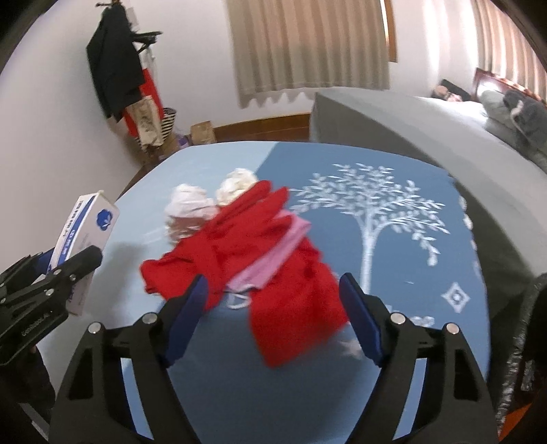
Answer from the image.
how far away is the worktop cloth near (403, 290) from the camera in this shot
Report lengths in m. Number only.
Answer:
0.148
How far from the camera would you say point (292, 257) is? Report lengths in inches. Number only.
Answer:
7.0
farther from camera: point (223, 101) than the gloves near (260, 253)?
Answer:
yep
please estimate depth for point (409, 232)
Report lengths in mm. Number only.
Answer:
193
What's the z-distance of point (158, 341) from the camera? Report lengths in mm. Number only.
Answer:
61
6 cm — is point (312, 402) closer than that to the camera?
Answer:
nope
